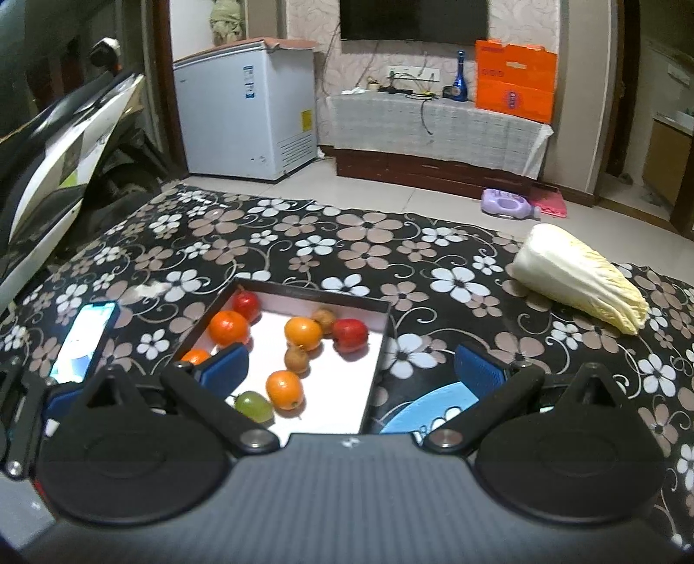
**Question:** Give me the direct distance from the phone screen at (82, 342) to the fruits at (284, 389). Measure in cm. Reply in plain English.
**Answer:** About 28.2 cm apart.

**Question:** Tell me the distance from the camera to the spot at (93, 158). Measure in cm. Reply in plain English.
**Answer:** Estimated at 80.1 cm.

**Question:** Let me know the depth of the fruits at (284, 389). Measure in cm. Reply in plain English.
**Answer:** About 24.2 cm.

